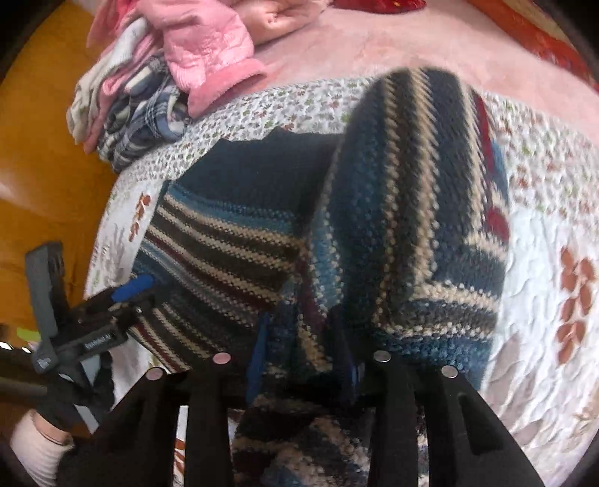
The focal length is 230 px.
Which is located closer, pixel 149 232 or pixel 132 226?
pixel 149 232

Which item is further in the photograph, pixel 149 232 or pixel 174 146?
pixel 174 146

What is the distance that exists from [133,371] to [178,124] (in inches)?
17.18

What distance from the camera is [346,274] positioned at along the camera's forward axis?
0.109 meters

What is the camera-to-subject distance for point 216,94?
0.938 ft

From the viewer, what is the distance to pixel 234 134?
279mm

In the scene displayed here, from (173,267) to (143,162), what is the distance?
35.1cm

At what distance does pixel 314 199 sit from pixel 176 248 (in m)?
0.173

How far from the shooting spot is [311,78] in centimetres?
26.1

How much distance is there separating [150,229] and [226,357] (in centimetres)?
25.8

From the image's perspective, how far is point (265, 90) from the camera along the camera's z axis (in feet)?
0.953

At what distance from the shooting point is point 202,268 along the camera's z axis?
20.1 centimetres

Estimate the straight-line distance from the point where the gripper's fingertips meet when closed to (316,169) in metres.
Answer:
0.121

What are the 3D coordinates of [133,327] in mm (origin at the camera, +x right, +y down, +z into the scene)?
(-212, 92, 227)

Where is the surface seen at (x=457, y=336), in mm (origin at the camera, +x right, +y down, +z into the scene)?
(69, 36, 79)

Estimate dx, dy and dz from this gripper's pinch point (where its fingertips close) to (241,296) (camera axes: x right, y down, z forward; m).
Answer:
(-0.046, -0.005, 0.040)

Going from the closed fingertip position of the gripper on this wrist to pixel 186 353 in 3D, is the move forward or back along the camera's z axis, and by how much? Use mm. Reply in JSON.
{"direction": "forward", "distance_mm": 52}

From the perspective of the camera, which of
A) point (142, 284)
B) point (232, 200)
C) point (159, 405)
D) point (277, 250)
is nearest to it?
point (159, 405)

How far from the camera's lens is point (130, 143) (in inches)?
13.88

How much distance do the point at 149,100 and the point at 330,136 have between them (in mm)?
382

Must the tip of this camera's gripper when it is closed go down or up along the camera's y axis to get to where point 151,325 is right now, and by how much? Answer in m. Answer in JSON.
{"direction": "down", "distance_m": 0.043}

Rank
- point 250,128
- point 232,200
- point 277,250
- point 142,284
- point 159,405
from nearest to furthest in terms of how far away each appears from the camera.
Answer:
point 159,405
point 277,250
point 232,200
point 142,284
point 250,128

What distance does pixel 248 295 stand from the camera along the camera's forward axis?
16.7cm

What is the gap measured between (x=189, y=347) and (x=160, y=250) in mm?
135

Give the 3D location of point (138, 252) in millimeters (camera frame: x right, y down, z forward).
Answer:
(-216, -4, 254)

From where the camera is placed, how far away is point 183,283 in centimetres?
21.4

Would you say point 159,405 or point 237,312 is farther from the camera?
point 237,312
